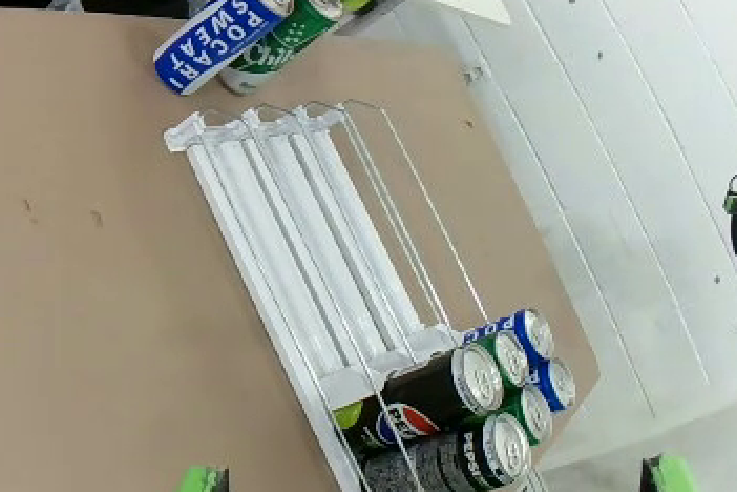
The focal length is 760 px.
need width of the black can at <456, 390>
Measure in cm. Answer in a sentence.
My estimate is 5.4 centimeters.
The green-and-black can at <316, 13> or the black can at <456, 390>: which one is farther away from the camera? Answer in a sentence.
The green-and-black can lies farther out.
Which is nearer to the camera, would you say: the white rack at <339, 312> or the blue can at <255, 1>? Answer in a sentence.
The blue can is closer to the camera.
